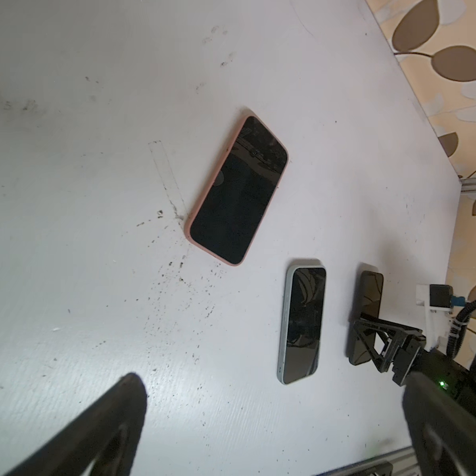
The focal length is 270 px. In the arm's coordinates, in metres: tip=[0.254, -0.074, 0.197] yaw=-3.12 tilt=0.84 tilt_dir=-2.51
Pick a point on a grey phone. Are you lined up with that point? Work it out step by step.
Grey phone: at (301, 326)
Where the gripper would land, going straight down: (126, 297)
Gap right in the image ≈ 0.210 m
Gap up in the image ≈ -0.068 m
Image right, in the arm's axes = (cos(yaw), sin(yaw)) = (cos(-3.12), sin(-3.12)) = (-1.000, -0.022)
Image up, in the arm's axes = (-sin(yaw), cos(yaw)) = (0.022, -1.000)
Move = gap right × image right + gap up × image up = 0.210 × (-1.000, -0.022) + (-0.068) × (0.022, -1.000) = (-0.211, 0.063) m
Target = tip + move = (0.254, -0.074) + (-0.211, 0.063) = (0.043, -0.011) m
Length of the move = √((-0.211)² + 0.063²) = 0.220 m
Lined up (within 0.02 m)? 0.220 ≥ 0.02, so no
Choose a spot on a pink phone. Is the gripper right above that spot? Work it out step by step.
Pink phone: at (237, 191)
Where the gripper would land, going straight down: (126, 297)
Gap right in the image ≈ 0.105 m
Gap up in the image ≈ 0.095 m
Image right, in the arm's axes = (cos(yaw), sin(yaw)) = (cos(-3.12), sin(-3.12)) = (-1.000, -0.022)
Image up, in the arm's axes = (-sin(yaw), cos(yaw)) = (0.022, -1.000)
Move = gap right × image right + gap up × image up = 0.105 × (-1.000, -0.022) + 0.095 × (0.022, -1.000) = (-0.103, -0.097) m
Target = tip + move = (0.254, -0.074) + (-0.103, -0.097) = (0.151, -0.171) m
Length of the move = √((-0.103)² + (-0.097)²) = 0.141 m
Lined up (within 0.02 m)? 0.141 ≥ 0.02, so no
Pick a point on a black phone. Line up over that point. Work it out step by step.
Black phone: at (370, 288)
Where the gripper would land, going straight down: (126, 297)
Gap right in the image ≈ 0.381 m
Gap up in the image ≈ -0.041 m, ignoring height (the point only appears above the landing spot because of the viewpoint)
Image right, in the arm's axes = (cos(yaw), sin(yaw)) = (cos(-3.12), sin(-3.12)) = (-1.000, -0.022)
Image up, in the arm's axes = (-sin(yaw), cos(yaw)) = (0.022, -1.000)
Move = gap right × image right + gap up × image up = 0.381 × (-1.000, -0.022) + (-0.041) × (0.022, -1.000) = (-0.382, 0.033) m
Target = tip + move = (0.254, -0.074) + (-0.382, 0.033) = (-0.128, -0.041) m
Length of the move = √((-0.382)² + 0.033²) = 0.383 m
Lined up before the move (within 0.02 m)? 0.383 ≥ 0.02, so no
